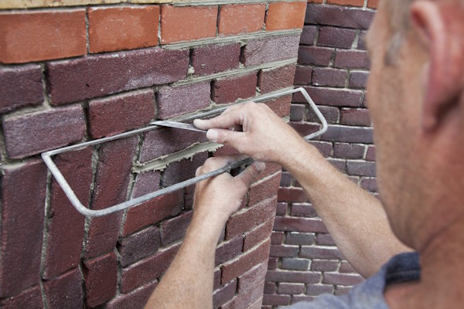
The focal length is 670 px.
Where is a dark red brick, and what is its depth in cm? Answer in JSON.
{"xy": [114, 73], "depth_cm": 92.0}
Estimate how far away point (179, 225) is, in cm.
113.8
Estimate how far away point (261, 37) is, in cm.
112.1
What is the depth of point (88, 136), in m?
0.925
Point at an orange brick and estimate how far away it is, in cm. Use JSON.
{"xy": [123, 28], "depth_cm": 90.4}
